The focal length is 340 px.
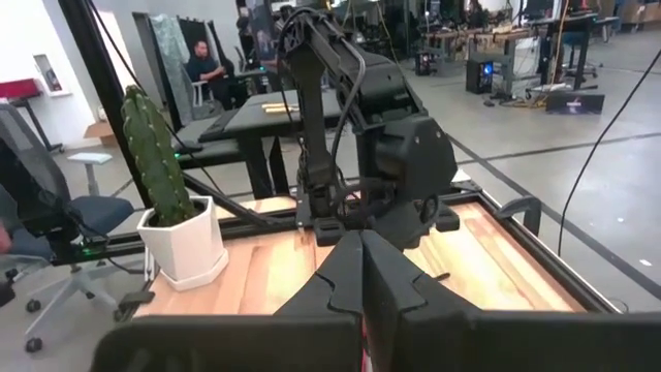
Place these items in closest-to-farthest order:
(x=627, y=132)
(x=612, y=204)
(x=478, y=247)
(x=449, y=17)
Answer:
(x=478, y=247) → (x=612, y=204) → (x=627, y=132) → (x=449, y=17)

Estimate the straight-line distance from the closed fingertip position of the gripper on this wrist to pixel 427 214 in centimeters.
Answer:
27.0

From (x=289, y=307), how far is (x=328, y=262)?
0.020m

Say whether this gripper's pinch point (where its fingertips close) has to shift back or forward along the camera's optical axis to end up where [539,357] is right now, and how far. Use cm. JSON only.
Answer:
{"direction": "back", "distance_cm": 7.4}

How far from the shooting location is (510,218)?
676 millimetres

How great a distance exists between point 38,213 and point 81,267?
1.517 meters

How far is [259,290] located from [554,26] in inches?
187.58

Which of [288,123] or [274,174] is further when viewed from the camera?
[274,174]

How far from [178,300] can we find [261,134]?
2.240 feet

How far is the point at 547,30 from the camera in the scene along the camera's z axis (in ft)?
13.082

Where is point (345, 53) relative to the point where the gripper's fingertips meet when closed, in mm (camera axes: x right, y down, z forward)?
(12, -188, 310)

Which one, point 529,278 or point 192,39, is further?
point 192,39

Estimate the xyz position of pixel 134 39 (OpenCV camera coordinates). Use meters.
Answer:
(-2.949, -2.269, 5.053)

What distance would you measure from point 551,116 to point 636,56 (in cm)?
284.9

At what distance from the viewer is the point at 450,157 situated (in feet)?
1.099

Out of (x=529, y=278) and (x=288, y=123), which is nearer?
(x=529, y=278)

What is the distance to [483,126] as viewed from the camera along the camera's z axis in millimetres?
3804

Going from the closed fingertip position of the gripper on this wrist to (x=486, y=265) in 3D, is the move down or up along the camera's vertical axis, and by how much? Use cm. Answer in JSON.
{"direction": "down", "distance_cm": 11.8}

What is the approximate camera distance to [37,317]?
1717 mm

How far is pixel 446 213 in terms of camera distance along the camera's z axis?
416mm

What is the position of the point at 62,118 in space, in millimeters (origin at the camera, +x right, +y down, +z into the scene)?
(-4006, -1056, 4986)

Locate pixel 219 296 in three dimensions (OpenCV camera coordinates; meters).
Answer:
(-0.198, 0.197, 0.609)

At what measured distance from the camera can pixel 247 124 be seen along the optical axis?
1165 mm

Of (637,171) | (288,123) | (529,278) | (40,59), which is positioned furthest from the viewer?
(40,59)

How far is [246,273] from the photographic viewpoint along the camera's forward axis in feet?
2.167

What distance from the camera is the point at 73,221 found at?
2.484ft

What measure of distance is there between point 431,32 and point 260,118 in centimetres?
609.7
